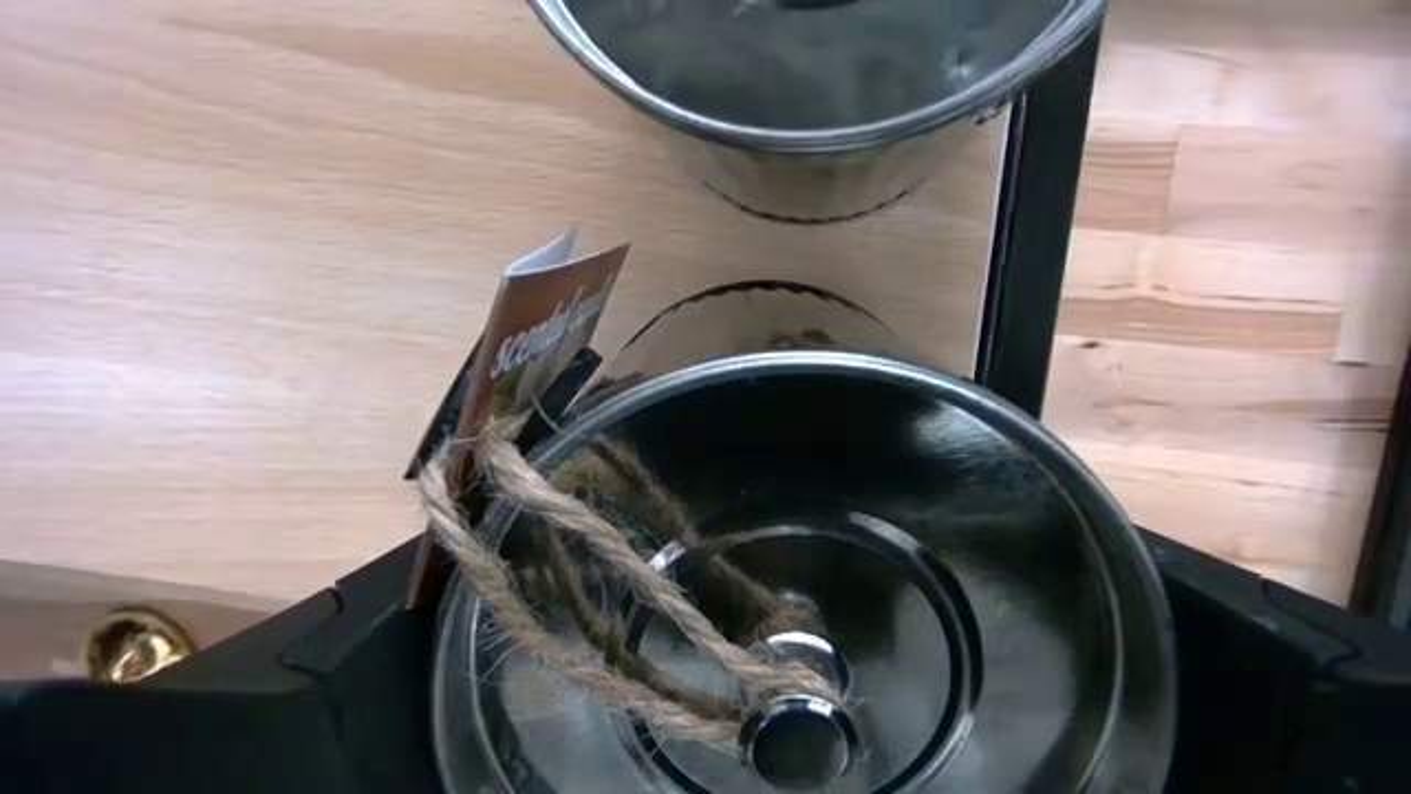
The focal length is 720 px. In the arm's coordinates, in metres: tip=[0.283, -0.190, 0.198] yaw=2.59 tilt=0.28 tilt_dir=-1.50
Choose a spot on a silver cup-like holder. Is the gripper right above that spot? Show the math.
Silver cup-like holder: at (885, 550)
Spot straight below the gripper: (790, 522)
Error right in the image ~ 0.012 m
Error up in the image ~ 0.006 m (measured in the arm's xy plane; from this camera angle, the point appears below the landing spot)
Image right, in the arm's axes = (cos(yaw), sin(yaw)) = (cos(2.59), sin(2.59)) = (-0.852, 0.524)
Image up, in the arm's axes = (-sin(yaw), cos(yaw)) = (-0.524, -0.852)
Move = error right * image right + error up * image up = 0.012 * (-0.852, 0.524) + 0.006 * (-0.524, -0.852) = (-0.013, 0.001) m
Goal = tip + move = (0.283, -0.190) + (-0.013, 0.001) = (0.270, -0.189) m
Distance to move = sqrt((-0.013)**2 + 0.001**2) = 0.013 m
Lined up (within 0.02 m)? 0.013 < 0.02, so yes
